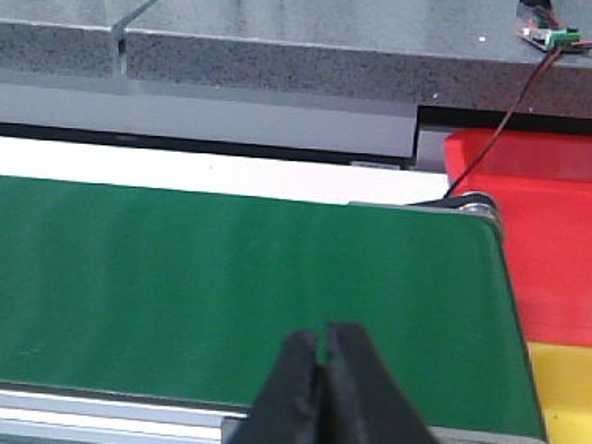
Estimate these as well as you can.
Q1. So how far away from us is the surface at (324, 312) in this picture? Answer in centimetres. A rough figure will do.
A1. In camera coordinates, the surface at (324, 312) has a depth of 32 cm.

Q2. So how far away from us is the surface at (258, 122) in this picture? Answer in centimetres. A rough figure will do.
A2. In camera coordinates, the surface at (258, 122) has a depth of 60 cm.

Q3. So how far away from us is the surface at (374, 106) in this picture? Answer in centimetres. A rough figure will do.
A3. In camera coordinates, the surface at (374, 106) has a depth of 58 cm.

